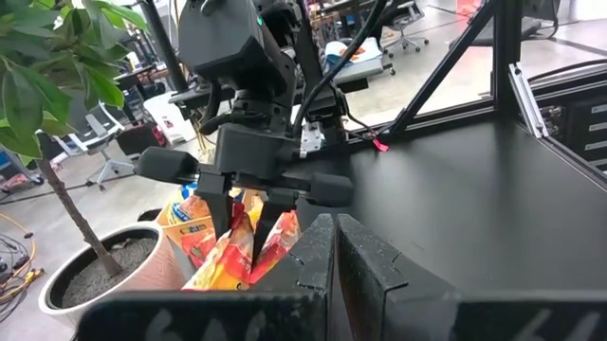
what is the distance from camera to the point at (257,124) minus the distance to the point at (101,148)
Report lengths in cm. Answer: Approximately -327.0 cm.
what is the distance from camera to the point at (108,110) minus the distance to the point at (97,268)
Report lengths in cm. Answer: Approximately 335.6 cm.
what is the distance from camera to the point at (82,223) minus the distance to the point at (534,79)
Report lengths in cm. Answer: Approximately -36.0 cm.
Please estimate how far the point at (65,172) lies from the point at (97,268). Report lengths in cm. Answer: My estimate is 523.7 cm.
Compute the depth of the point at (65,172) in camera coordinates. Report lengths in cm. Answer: About 445.2 cm from the camera.
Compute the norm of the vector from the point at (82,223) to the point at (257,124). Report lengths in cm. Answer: Close to 21.7 cm.
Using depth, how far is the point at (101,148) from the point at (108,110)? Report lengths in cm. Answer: That's roughly 51.2 cm.
